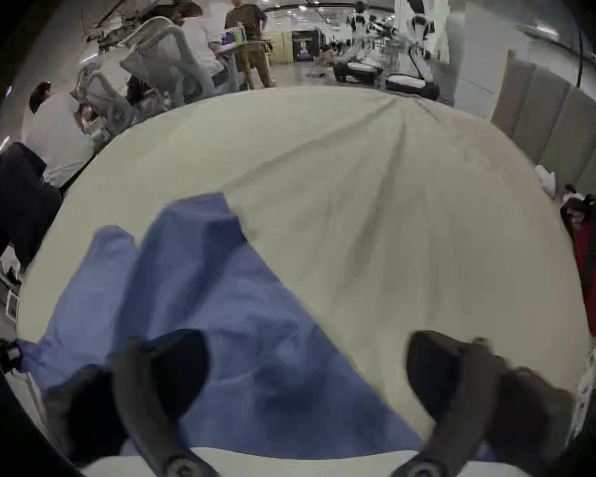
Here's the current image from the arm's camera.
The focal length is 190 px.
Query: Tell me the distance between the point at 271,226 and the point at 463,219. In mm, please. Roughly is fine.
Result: 199 mm.
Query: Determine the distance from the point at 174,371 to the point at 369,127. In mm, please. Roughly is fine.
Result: 371 mm.
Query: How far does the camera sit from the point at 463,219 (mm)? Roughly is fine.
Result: 155 mm.
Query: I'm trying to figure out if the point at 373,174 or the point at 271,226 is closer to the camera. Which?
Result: The point at 271,226.
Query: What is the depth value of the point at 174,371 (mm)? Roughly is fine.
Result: 78 mm.
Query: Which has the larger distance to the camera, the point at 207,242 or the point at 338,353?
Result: The point at 207,242.
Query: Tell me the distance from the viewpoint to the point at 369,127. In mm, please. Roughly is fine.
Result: 269 mm.
